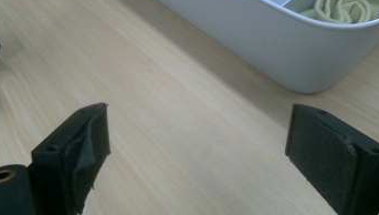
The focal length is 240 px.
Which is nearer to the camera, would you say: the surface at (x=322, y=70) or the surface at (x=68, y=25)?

the surface at (x=322, y=70)

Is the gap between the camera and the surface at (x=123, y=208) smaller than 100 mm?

no

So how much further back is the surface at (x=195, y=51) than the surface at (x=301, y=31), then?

roughly 94 mm

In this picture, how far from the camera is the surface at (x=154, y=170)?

roughly 186 mm

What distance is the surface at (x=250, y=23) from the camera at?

roughly 173 mm

